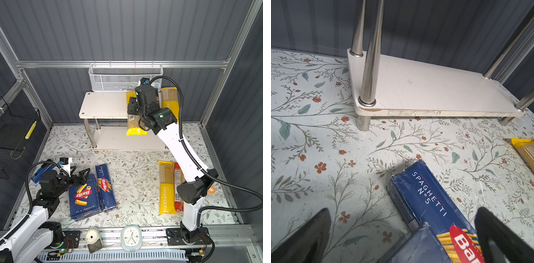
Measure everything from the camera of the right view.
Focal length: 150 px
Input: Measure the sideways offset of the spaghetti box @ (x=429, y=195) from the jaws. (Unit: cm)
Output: Right 3.9 cm.
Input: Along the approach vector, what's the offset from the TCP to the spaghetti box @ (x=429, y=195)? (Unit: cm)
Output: Approx. 8.7 cm.
